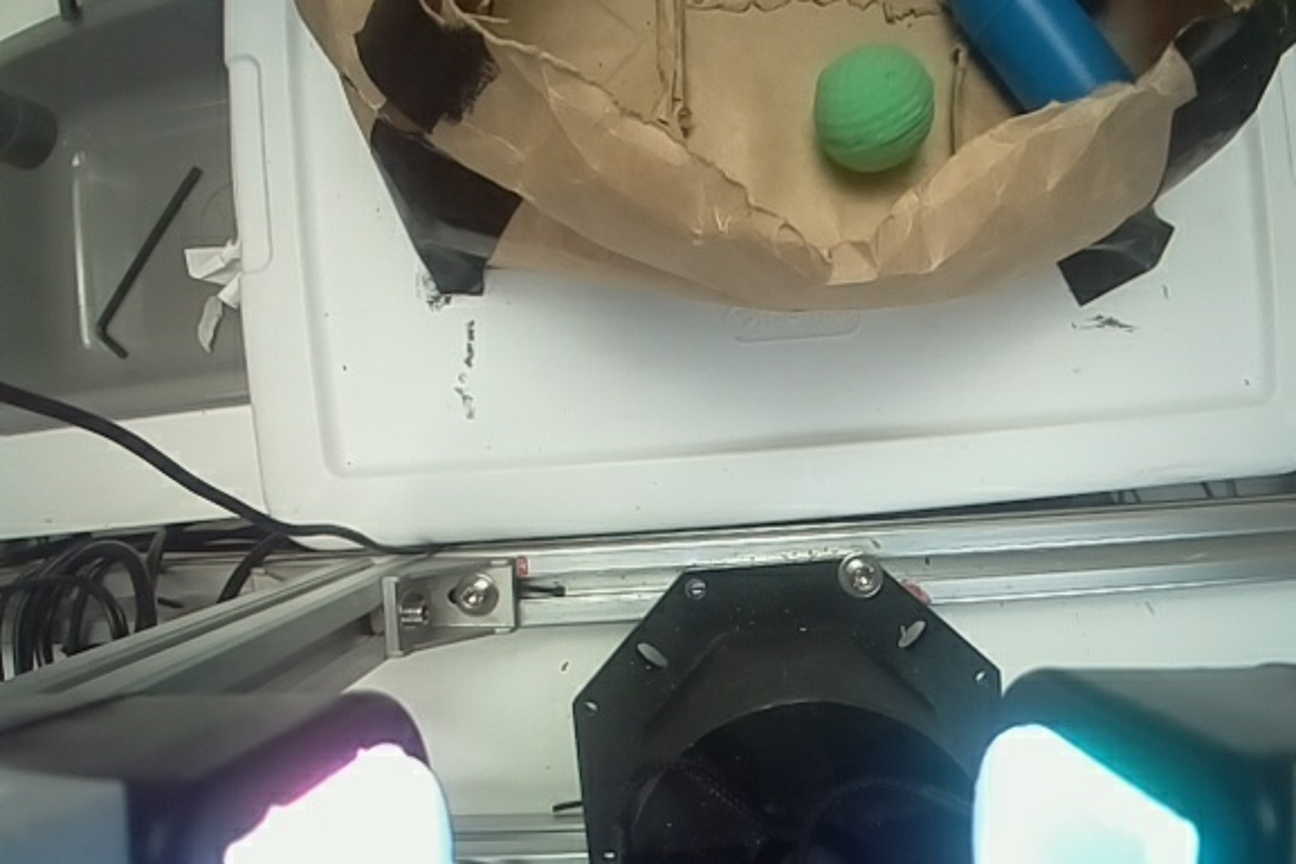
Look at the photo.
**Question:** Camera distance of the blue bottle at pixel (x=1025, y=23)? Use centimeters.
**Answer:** 23.8 centimeters from the camera.

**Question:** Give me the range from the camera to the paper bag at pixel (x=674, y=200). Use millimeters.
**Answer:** The paper bag at pixel (x=674, y=200) sits about 159 millimeters away.

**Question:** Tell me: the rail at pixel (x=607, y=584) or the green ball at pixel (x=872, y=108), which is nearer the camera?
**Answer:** The green ball is the nearer one.

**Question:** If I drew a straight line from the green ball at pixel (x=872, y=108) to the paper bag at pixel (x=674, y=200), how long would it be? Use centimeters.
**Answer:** They're about 12.6 centimeters apart.

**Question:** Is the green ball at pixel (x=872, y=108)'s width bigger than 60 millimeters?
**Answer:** nope

